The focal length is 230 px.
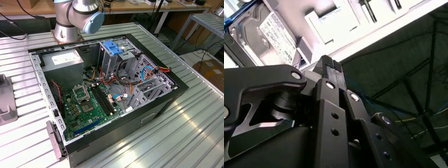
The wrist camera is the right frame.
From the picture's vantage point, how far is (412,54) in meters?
1.309

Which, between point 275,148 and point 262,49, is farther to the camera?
point 262,49

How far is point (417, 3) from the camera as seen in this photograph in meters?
0.349

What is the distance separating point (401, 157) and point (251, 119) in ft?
0.233

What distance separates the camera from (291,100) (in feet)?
0.355

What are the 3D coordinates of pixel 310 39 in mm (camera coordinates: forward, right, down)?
(358, -41, -70)

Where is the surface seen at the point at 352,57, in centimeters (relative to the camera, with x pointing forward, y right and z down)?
(130.7, 9.0, -14.8)

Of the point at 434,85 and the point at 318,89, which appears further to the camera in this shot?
the point at 434,85

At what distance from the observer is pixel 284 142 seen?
0.252 ft

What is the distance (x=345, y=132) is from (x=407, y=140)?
0.138 ft

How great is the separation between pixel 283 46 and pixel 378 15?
0.495 ft

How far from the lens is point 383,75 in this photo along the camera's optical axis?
1.376 metres

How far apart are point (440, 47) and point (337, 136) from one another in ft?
4.457

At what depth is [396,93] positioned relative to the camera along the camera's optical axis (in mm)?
1447

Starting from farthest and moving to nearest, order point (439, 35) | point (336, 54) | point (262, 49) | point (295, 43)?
1. point (439, 35)
2. point (336, 54)
3. point (295, 43)
4. point (262, 49)

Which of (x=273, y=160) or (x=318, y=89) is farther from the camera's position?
(x=318, y=89)

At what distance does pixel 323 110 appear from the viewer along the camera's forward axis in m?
0.094

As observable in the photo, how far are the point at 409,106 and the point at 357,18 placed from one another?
1.269 m

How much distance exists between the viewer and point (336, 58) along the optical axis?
38.6cm

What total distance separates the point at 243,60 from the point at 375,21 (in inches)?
7.61

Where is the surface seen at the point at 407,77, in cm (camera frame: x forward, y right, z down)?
(137.9, 42.0, -3.5)

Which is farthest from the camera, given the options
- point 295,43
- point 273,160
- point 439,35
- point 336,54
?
point 439,35

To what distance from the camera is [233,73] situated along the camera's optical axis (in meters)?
0.088
